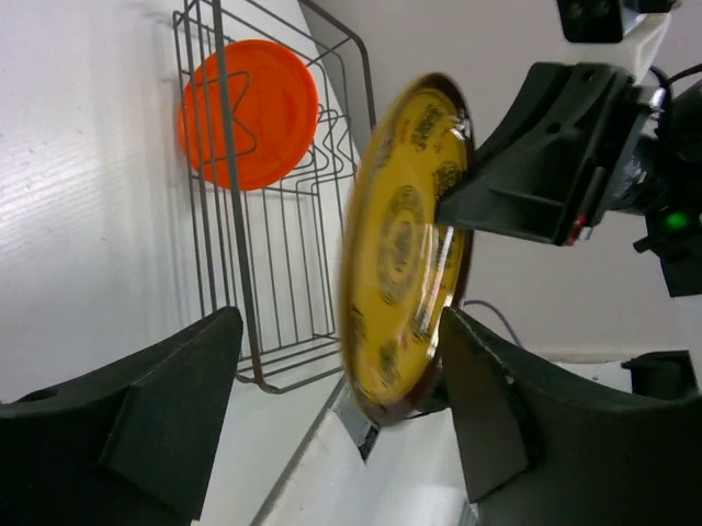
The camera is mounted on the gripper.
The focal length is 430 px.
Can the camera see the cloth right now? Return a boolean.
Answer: false
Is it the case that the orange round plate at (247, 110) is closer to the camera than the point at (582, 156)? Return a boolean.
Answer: false
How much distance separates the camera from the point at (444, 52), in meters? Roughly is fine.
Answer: approx. 0.65 metres
